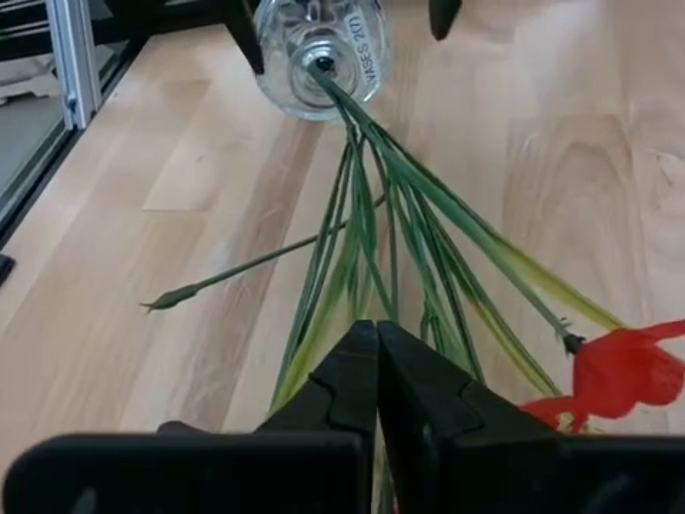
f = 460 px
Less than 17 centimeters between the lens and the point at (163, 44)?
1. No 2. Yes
1. No
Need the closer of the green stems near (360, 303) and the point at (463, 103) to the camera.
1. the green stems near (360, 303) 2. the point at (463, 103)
1. the green stems near (360, 303)
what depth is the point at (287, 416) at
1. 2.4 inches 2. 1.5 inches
1. 2.4 inches
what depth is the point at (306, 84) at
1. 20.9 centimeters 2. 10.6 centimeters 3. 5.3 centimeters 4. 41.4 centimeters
1. 20.9 centimeters
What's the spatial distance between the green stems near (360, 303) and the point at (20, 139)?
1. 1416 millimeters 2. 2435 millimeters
2. 2435 millimeters
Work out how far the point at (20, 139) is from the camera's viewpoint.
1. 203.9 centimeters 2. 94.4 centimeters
1. 203.9 centimeters
